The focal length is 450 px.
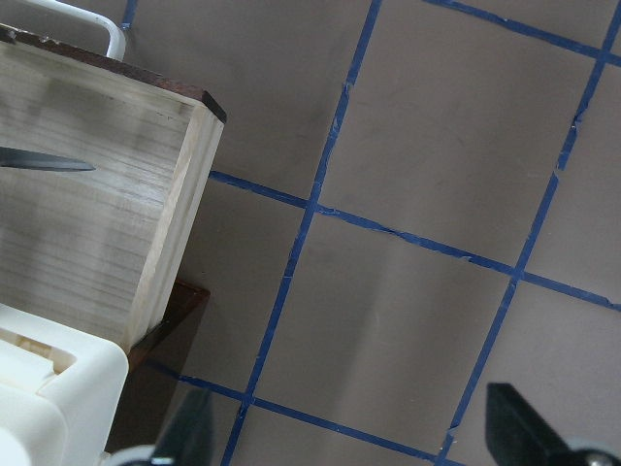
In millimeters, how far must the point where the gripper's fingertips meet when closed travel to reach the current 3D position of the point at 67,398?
170

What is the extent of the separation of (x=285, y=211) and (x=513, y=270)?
10.21 inches

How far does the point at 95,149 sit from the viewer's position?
379mm

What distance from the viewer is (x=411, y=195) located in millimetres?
487

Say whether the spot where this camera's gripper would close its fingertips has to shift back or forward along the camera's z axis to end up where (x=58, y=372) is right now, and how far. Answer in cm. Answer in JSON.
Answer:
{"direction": "forward", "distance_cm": 11.4}

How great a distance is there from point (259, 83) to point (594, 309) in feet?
1.450

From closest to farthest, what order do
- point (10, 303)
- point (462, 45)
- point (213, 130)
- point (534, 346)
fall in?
1. point (213, 130)
2. point (10, 303)
3. point (462, 45)
4. point (534, 346)

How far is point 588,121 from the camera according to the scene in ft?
1.534

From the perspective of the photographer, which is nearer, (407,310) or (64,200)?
(64,200)

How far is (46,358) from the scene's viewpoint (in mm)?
279

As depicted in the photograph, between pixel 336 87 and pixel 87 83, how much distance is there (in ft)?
0.776

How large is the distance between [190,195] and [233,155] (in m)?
0.138

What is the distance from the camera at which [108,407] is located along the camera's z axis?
292mm

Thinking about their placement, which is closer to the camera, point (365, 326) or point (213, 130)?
point (213, 130)

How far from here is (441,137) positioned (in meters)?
0.476

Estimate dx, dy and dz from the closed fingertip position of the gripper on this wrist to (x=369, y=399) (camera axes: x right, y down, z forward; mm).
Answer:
(51, 137, 362)

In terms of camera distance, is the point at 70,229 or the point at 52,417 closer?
the point at 52,417

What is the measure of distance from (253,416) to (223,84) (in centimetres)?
38.1

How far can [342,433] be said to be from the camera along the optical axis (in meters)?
0.530

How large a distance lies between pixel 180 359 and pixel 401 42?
1.342 ft

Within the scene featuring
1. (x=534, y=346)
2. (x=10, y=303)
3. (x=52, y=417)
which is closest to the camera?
(x=52, y=417)

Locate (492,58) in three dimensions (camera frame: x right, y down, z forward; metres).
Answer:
(0.182, -0.177, 0.463)

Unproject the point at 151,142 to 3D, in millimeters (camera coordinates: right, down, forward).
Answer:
(-136, -73, 372)

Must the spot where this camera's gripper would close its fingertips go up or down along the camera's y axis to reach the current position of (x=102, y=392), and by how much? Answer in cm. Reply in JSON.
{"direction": "down", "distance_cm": 4.1}

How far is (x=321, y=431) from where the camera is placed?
1.740 ft

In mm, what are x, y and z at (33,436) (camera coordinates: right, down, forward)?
(-134, 98, 211)

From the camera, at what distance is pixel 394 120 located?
1.562ft
